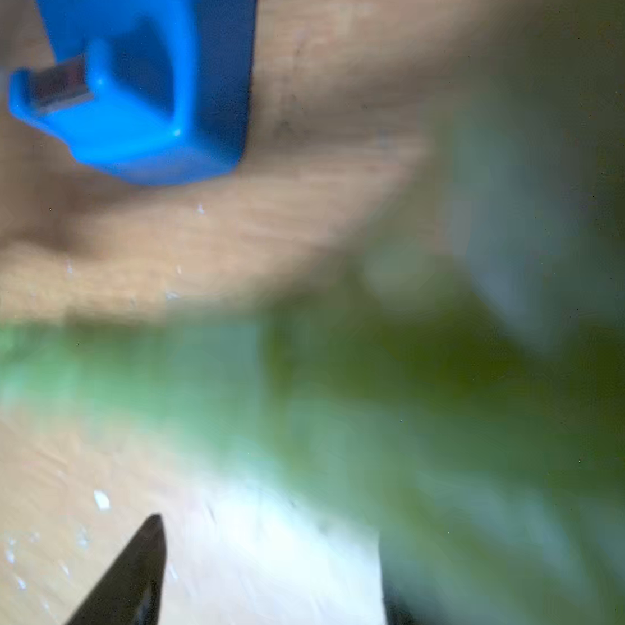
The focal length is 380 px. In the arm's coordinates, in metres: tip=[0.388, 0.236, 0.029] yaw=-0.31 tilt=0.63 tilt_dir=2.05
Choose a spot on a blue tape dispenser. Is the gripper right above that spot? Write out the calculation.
Blue tape dispenser: at (141, 96)
Where the gripper would land: (295, 499)
Error right in the image ≈ -0.025 m
Error up in the image ≈ 0.099 m
Image right, in the arm's axes = (cos(yaw), sin(yaw)) = (cos(-0.31), sin(-0.31)) = (0.952, -0.305)
Image up, in the arm's axes = (-sin(yaw), cos(yaw)) = (0.305, 0.952)
Move = error right × image right + error up × image up = -0.025 × (0.952, -0.305) + 0.099 × (0.305, 0.952) = (0.006, 0.102) m
Target = tip + move = (0.388, 0.236) + (0.006, 0.102) = (0.394, 0.338) m
Length of the move = √(0.006² + 0.102²) = 0.102 m
Lined up (within 0.02 m)? 0.102 ≥ 0.02, so no
